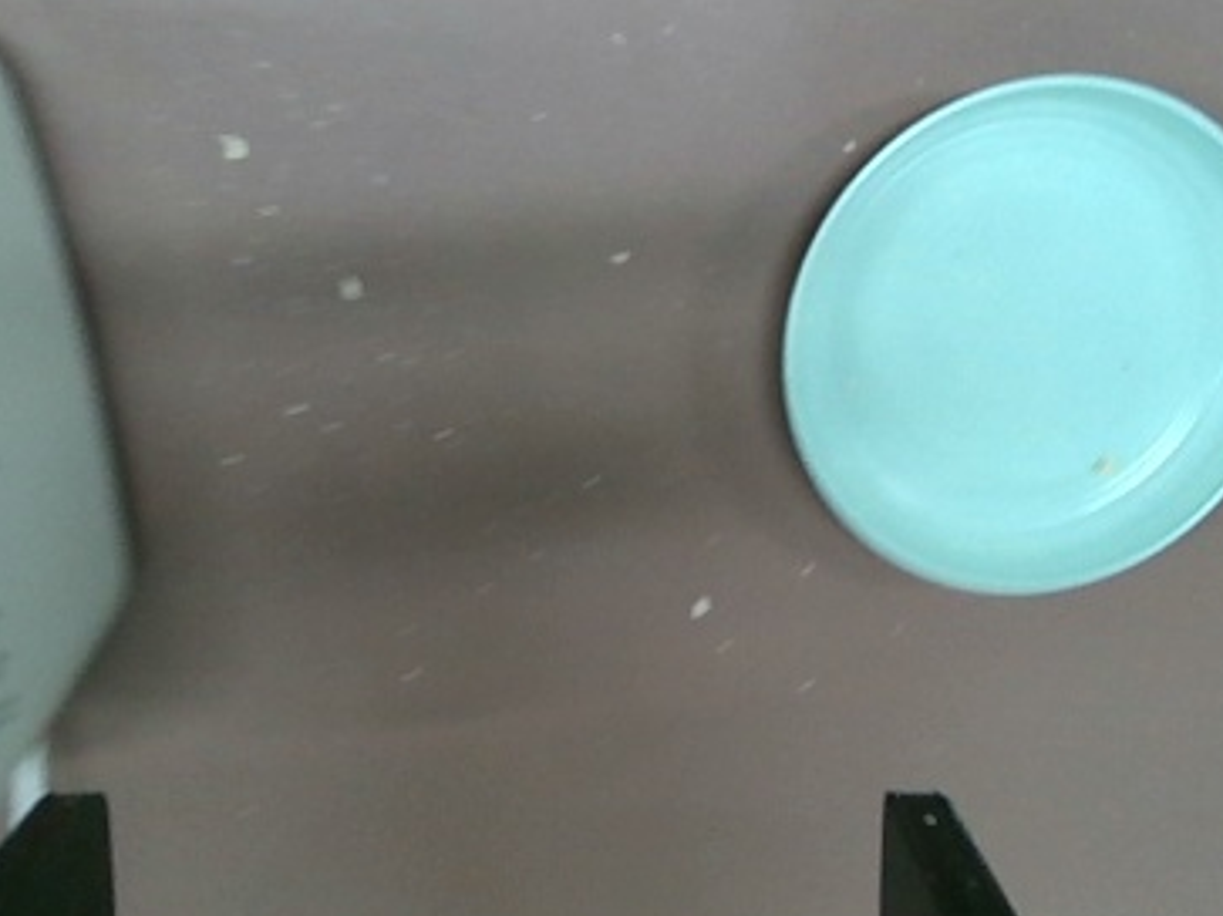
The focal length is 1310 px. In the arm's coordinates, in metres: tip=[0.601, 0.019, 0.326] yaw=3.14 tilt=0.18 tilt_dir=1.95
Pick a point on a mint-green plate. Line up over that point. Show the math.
Mint-green plate: at (1039, 338)
Going straight down, the gripper lands at: (494, 271)
Offset right in the picture ≈ 0.208 m
Offset up in the picture ≈ -0.033 m
Picture right, in the arm's axes = (cos(yaw), sin(yaw)) = (cos(3.14), sin(3.14)) = (-1.000, 0.002)
Picture up, in the arm's axes = (-sin(yaw), cos(yaw)) = (-0.002, -1.000)
Move = offset right * picture right + offset up * picture up = 0.208 * (-1.000, 0.002) + (-0.033) * (-0.002, -1.000) = (-0.208, 0.033) m
New position = tip + move = (0.601, 0.019) + (-0.208, 0.033) = (0.393, 0.052) m
Length of the move = sqrt((-0.208)^2 + 0.033^2) = 0.211 m
Lined up already (within 0.02 m)? 0.211 >= 0.02, so no
